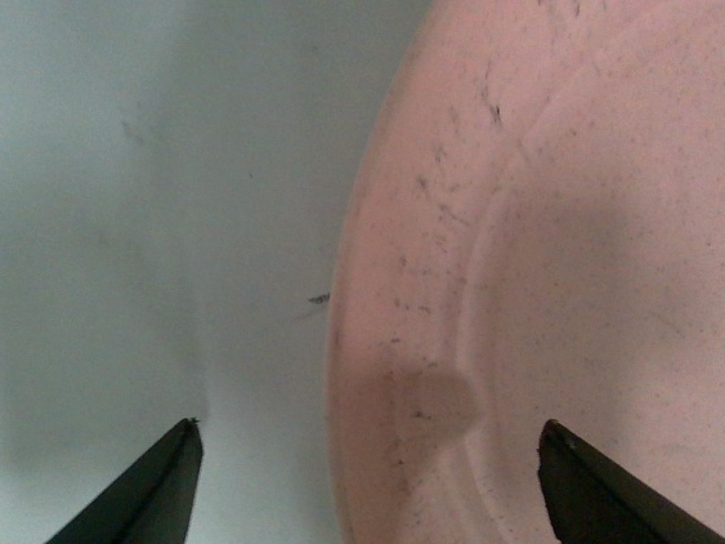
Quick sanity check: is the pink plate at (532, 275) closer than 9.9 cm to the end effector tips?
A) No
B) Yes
B
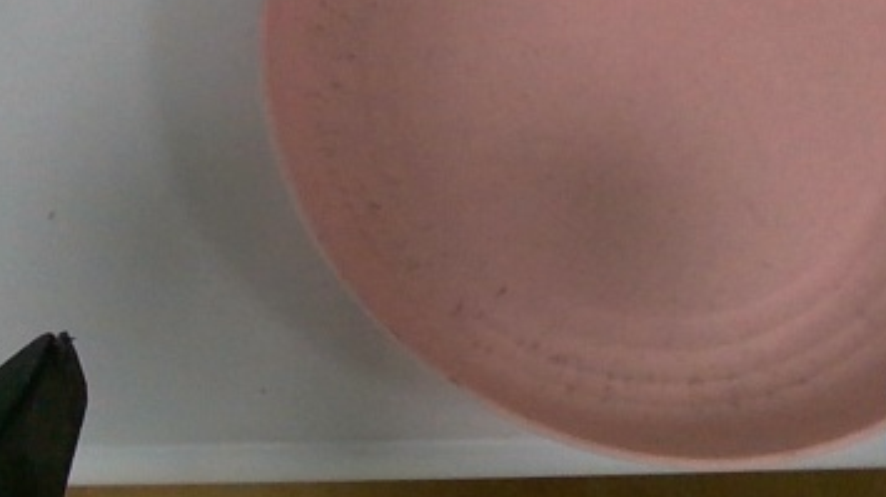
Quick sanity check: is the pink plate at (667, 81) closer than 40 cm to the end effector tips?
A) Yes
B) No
A
